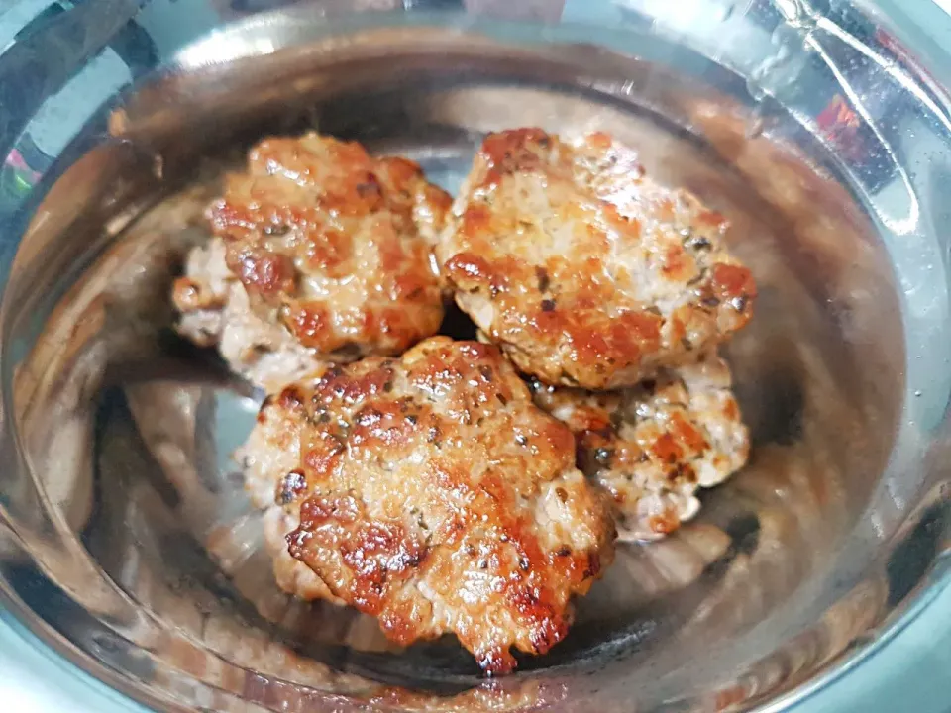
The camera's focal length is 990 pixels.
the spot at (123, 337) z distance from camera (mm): 250
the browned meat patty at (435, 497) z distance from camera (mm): 214
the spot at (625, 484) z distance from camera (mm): 238
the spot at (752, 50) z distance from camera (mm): 262
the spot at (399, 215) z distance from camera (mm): 250
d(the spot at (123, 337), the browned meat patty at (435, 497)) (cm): 9.5
